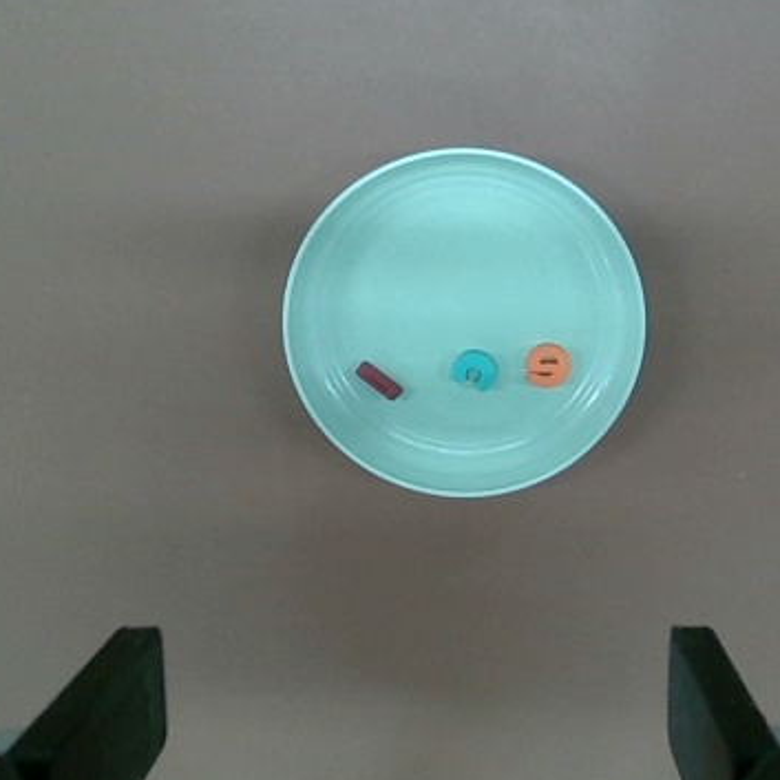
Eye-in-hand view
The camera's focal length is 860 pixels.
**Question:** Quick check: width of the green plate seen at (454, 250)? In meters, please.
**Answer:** 0.20 meters.

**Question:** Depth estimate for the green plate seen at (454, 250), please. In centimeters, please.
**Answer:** 48 centimeters.

